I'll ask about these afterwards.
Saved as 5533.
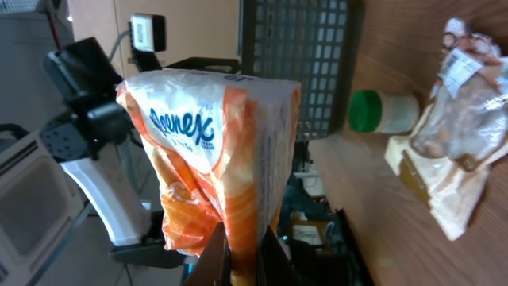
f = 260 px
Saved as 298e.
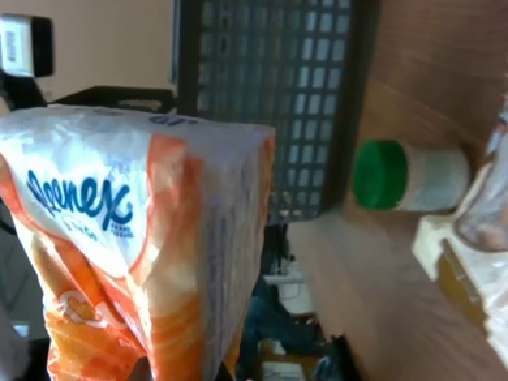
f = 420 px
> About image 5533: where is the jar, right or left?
right
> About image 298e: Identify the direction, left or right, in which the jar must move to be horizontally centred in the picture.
left
